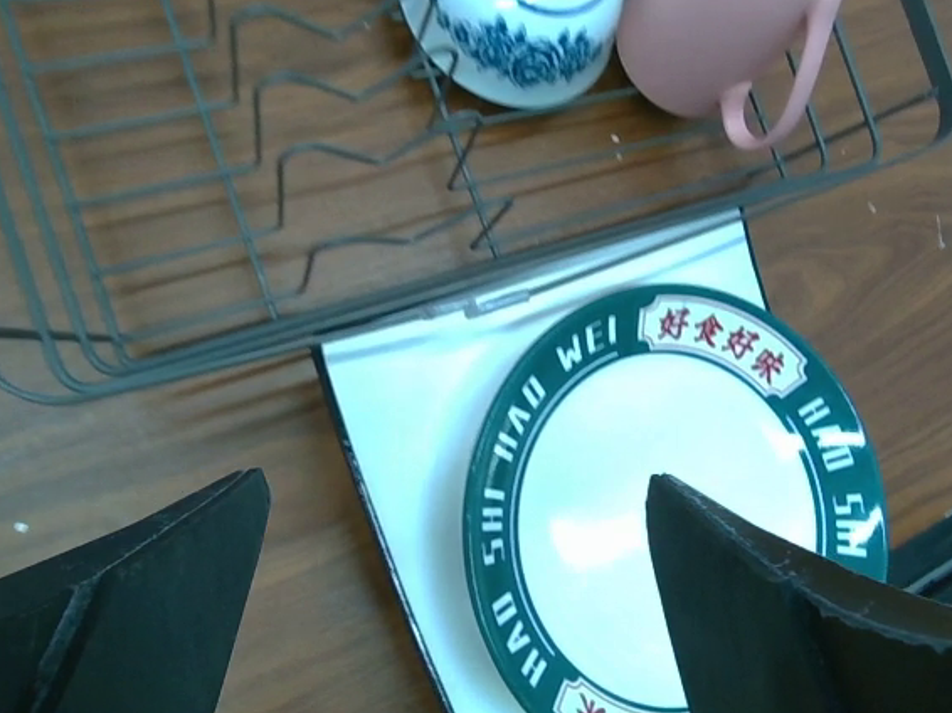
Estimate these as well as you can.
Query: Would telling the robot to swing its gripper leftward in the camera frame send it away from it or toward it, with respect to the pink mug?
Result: away from it
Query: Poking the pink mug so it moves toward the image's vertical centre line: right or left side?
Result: right
